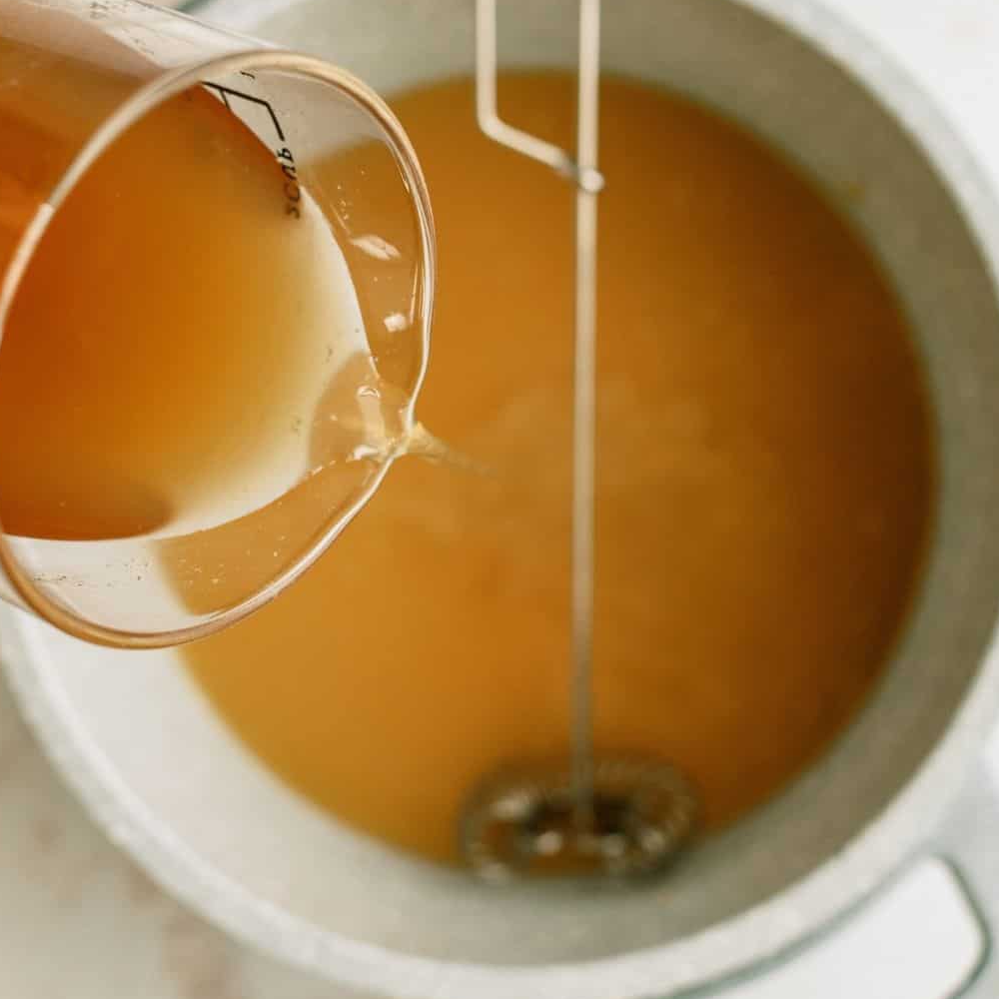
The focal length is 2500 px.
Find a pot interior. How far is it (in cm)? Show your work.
Position in the image: (919, 683)
Edge pixels: (353, 970), (820, 45)
Size in pixels = √((820 − 353)² + (970 − 45)²) = 1036 px
Actual size ≈ 18.9 cm
Depth = focal length × actual size ÷ size in pixels = 2500 × 18.9 ÷ 1036 = 45.6 cm
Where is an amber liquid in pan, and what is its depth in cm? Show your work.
Position in the image: (683, 484)
Edge pixels: (382, 834), (807, 182)
Size in pixels = √((807 − 382)² + (834 − 182)²) = 778 px
Actual size ≈ 15.4 cm
Depth = focal length × actual size ÷ size in pixels = 2500 × 15.4 ÷ 778 = 49.5 cm
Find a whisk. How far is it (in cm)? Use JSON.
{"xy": [584, 783], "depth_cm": 49.4}
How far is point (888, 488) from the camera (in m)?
0.489
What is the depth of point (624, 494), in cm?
49.7
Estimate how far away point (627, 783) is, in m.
0.496
